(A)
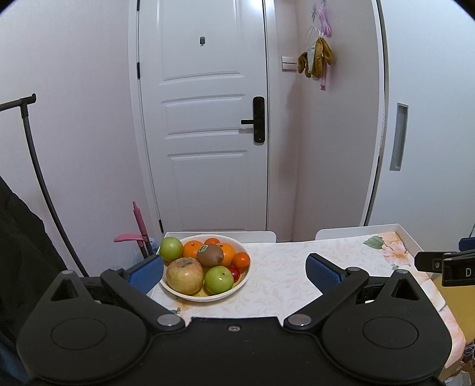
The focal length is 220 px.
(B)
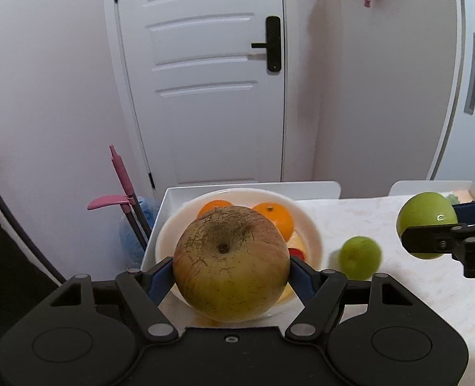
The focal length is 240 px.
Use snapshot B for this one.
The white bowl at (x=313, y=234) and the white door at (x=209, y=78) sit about 993 millimetres from each other.
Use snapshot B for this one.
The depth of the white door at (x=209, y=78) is 1055 millimetres.
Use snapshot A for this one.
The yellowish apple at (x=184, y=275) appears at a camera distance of 370 millimetres.
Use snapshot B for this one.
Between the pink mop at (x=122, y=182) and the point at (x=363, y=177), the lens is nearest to the pink mop at (x=122, y=182).
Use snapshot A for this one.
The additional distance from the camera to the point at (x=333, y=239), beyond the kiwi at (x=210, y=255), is 143 millimetres.
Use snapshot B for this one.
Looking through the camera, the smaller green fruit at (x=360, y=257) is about 237 millimetres away.
